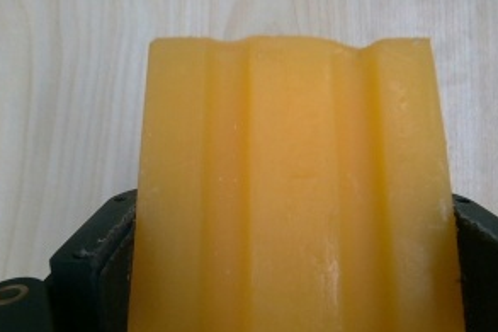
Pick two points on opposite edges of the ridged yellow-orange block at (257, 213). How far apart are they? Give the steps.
Physical span ≈ 6.5 cm
Edges: (136, 213), (452, 213)
Span in pixels = 452 − 136 = 316 px
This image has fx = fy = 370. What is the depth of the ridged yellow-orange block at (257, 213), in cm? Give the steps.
Distance = focal length × physical span ÷ span in pixels = 370 × 6.5 ÷ 316 = 7.6 cm
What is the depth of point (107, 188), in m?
0.174
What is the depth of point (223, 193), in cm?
7.6
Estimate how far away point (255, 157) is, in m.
0.077
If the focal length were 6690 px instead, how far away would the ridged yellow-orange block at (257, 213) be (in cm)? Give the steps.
Distance = focal length × physical span ÷ span in pixels = 6690 × 6.5 ÷ 316 = 137.6 cm
